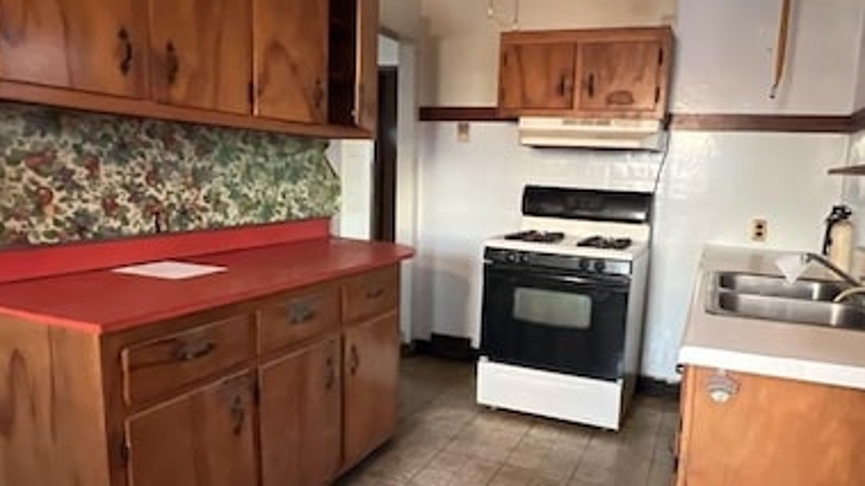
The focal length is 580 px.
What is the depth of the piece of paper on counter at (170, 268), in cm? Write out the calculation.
Endpoints: (115, 270), (225, 270)
Real size ≈ 36.5 cm
Apparent size = 225 - 115 = 110 px
Depth = focal length · real size / apparent size = 580 · 36.5 / 110 = 192.5 cm
